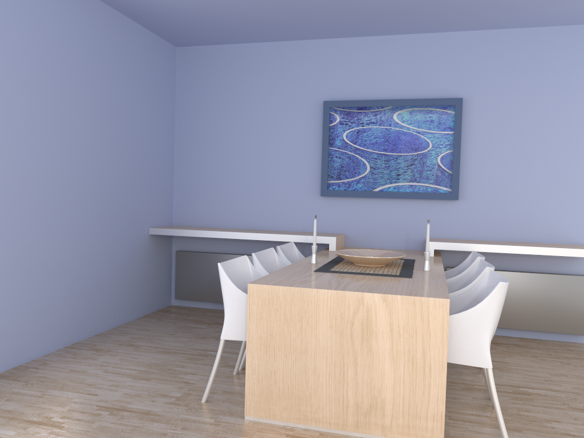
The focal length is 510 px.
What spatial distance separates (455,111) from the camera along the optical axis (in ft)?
14.7

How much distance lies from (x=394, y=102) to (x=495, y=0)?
1.16 metres

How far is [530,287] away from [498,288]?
7.15 ft

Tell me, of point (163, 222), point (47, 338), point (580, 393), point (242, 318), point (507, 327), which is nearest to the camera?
point (242, 318)

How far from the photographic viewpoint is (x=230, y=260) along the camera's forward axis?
10.3ft

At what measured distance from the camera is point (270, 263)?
3.77 metres

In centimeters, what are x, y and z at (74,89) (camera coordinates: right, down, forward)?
(-163, -97, 379)

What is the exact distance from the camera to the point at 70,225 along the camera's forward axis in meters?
3.80

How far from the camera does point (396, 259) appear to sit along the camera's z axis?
3355 millimetres

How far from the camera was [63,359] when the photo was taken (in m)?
3.53

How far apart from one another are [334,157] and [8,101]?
8.88ft

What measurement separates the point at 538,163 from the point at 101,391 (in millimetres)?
3842

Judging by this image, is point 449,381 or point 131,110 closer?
point 449,381

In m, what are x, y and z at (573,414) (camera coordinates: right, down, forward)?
(1.58, 1.10, 2.84)

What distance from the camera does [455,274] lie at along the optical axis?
4055 mm

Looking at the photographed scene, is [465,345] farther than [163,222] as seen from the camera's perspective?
No

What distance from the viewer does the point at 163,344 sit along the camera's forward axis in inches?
155

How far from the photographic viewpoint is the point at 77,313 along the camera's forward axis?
3915 millimetres

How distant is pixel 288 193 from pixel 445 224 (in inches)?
59.7

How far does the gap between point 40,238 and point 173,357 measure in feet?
4.09

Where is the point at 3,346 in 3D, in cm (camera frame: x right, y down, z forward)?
(-185, 82, 324)

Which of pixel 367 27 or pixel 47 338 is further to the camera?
pixel 367 27

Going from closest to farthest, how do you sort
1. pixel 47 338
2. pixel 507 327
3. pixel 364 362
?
pixel 364 362 → pixel 47 338 → pixel 507 327
